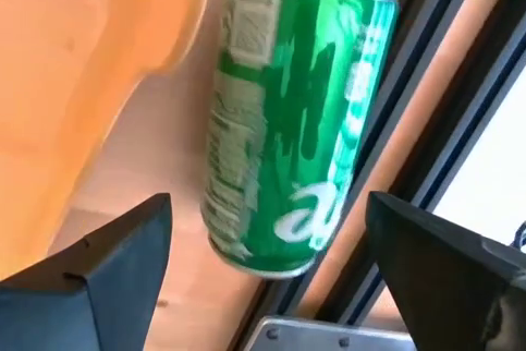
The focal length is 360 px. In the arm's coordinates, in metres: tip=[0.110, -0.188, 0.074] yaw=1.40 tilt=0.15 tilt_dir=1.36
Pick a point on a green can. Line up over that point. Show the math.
Green can: pixel (293, 122)
Going straight down, the gripper lands at: (261, 191)
Gap right in the picture ≈ 0.009 m
Gap up in the picture ≈ 0.026 m
Picture right, in the arm's axes = (cos(yaw), sin(yaw)) = (cos(1.40), sin(1.40)) = (0.170, 0.985)
Picture up, in the arm's axes = (-sin(yaw), cos(yaw)) = (-0.985, 0.170)
Move = gap right × picture right + gap up × picture up = 0.009 × (0.170, 0.985) + 0.026 × (-0.985, 0.170) = (-0.024, 0.013) m
New position = tip + move = (0.110, -0.188) + (-0.024, 0.013) = (0.086, -0.175) m
Distance to move = √((-0.024)² + 0.013²) = 0.027 m
Lined up already (within 0.02 m)? 0.027 ≥ 0.02, so no
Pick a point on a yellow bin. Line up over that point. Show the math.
Yellow bin: pixel (23, 79)
Going straight down, the gripper lands at: (261, 191)
Gap right in the picture ≈ -0.094 m
Gap up in the picture ≈ 0.033 m
Picture right, in the arm's axes = (cos(yaw), sin(yaw)) = (cos(1.40), sin(1.40)) = (0.170, 0.985)
Picture up, in the arm's axes = (-sin(yaw), cos(yaw)) = (-0.985, 0.170)
Move = gap right × picture right + gap up × picture up = -0.094 × (0.170, 0.985) + 0.033 × (-0.985, 0.170) = (-0.048, -0.087) m
New position = tip + move = (0.110, -0.188) + (-0.048, -0.087) = (0.062, -0.275) m
Distance to move = √((-0.048)² + (-0.087)²) = 0.099 m
Lined up already (within 0.02 m)? 0.099 ≥ 0.02, so no
